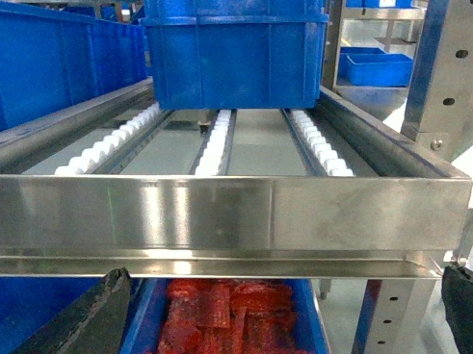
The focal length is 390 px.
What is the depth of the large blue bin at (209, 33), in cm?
71.8
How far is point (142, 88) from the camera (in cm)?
95.0
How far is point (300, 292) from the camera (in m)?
0.838
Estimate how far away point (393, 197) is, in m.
0.315
